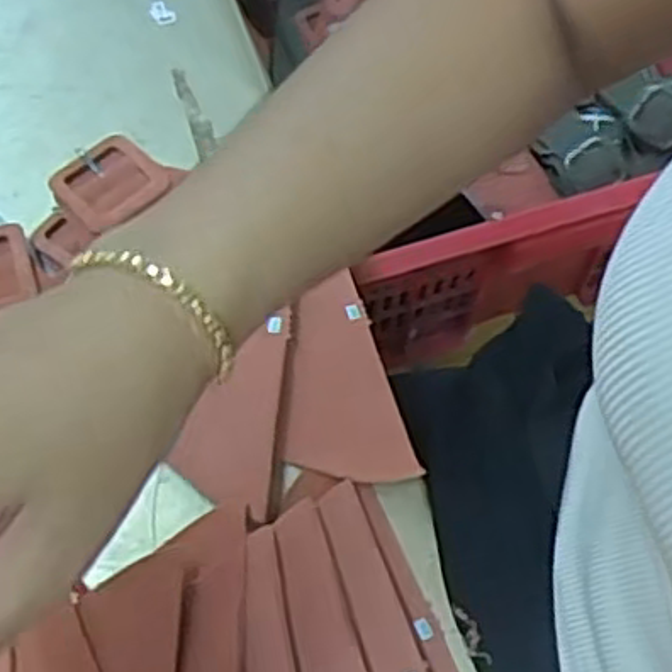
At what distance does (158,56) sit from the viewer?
53.8 centimetres

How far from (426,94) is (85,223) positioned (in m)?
0.22

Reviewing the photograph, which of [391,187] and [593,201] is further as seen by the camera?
[593,201]

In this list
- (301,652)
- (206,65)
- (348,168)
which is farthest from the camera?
(206,65)

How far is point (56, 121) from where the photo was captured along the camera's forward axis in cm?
51.7

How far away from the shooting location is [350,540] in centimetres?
42.0

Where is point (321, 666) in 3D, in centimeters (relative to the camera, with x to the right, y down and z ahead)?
(-0.6, 12.7, 37.9)

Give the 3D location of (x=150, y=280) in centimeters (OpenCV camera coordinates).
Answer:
(-4.7, -1.4, 24.8)

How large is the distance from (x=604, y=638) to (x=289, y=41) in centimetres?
59.6

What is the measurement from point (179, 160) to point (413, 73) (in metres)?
0.22

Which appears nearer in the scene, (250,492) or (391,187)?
(391,187)

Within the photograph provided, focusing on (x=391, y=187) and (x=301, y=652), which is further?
(x=301, y=652)

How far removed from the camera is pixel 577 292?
88.4cm

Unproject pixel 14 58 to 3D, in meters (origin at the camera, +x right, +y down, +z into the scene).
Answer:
(-0.172, -0.149, 0.533)

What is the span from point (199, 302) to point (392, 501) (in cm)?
22.0

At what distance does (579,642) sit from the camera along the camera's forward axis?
348 millimetres

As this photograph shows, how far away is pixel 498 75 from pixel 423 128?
31 mm

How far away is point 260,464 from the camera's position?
427mm

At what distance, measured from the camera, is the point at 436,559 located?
16.80 inches

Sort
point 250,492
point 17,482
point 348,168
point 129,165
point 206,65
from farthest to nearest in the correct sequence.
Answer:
point 206,65 > point 129,165 > point 250,492 > point 348,168 > point 17,482

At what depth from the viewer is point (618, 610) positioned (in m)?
0.33

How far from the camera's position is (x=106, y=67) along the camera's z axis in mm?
533

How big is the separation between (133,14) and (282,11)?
0.29 meters
